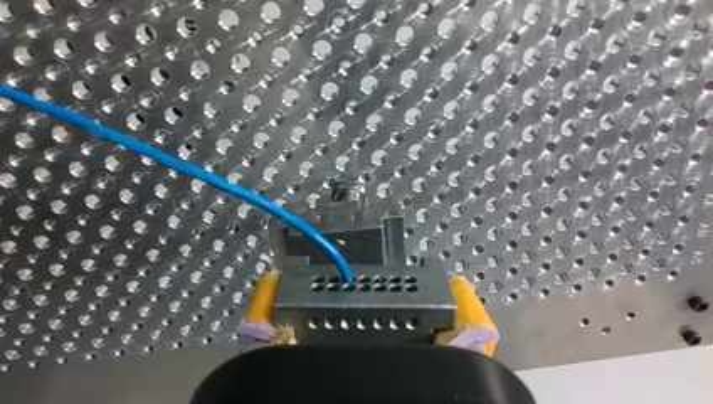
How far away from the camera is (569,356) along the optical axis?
1.157 feet

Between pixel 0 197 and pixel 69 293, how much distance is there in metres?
0.072

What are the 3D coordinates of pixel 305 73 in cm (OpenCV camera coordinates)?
(-2.7, -7.1, 25.2)

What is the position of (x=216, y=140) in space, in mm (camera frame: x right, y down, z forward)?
(-75, -40, 266)

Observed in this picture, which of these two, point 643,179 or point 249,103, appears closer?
point 249,103

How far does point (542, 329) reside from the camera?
1.112 ft

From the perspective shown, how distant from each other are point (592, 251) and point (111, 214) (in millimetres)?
283

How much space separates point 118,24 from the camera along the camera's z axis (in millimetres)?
236

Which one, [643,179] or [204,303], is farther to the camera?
[204,303]

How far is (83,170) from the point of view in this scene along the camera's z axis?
0.902ft

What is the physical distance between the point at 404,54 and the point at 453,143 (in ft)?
0.182

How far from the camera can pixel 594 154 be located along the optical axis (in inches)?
10.82

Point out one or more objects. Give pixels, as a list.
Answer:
- small grey plug (365, 298)
- blue cable (170, 162)

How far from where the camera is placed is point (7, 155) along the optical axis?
267 millimetres

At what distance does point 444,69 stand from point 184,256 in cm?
18.3

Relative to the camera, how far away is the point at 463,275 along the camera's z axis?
12.39 inches

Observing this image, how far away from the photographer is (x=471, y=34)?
242 millimetres

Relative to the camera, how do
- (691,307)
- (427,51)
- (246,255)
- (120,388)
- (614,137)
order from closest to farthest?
(427,51) < (614,137) < (246,255) < (691,307) < (120,388)
